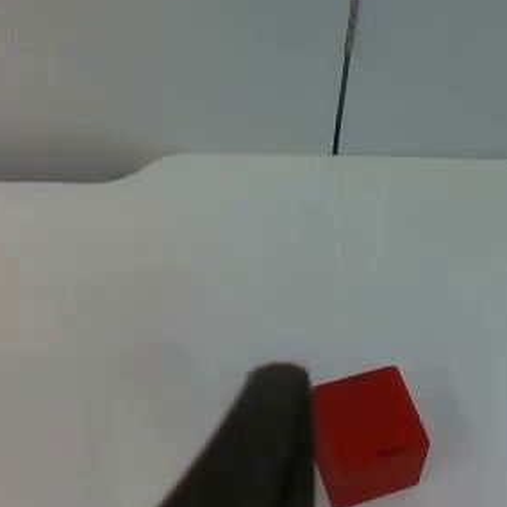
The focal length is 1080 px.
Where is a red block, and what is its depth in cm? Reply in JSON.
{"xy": [372, 443], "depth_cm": 55.8}
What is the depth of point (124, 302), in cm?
66.4
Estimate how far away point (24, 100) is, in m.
0.707
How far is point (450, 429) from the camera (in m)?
0.625
